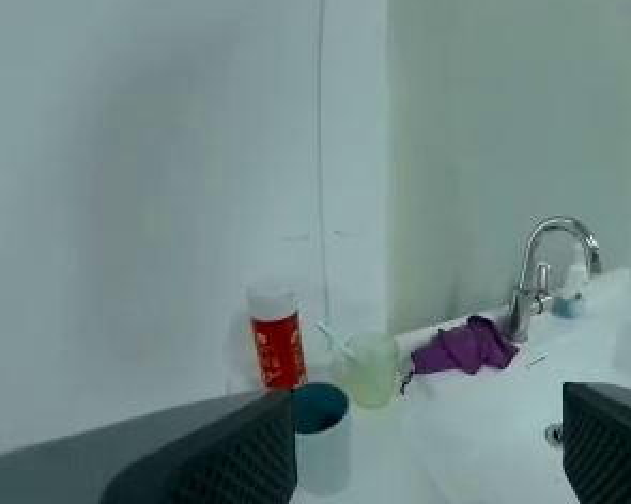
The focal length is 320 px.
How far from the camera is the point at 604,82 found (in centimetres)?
61.8

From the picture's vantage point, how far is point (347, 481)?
368 millimetres

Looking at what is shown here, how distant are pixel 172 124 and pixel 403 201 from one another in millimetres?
432

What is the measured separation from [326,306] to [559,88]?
0.795m

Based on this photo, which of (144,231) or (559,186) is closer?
(144,231)

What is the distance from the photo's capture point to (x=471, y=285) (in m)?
0.715

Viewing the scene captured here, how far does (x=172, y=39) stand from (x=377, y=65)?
27.8 cm

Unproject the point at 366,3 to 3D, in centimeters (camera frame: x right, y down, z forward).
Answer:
(4.7, -35.4, 39.0)

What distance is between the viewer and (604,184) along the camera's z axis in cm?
70.9

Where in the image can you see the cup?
[321, 432]

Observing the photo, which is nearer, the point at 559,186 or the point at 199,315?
the point at 199,315

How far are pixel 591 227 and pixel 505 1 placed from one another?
2.357ft

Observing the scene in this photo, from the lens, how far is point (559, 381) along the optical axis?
0.491m

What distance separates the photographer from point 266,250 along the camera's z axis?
1.562 ft

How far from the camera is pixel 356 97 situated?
0.429 metres

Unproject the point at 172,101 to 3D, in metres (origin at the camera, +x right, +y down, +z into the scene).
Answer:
(-0.194, -0.186, 0.410)

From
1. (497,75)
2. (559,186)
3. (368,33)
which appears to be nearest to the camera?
(368,33)

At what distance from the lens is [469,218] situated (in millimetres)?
669
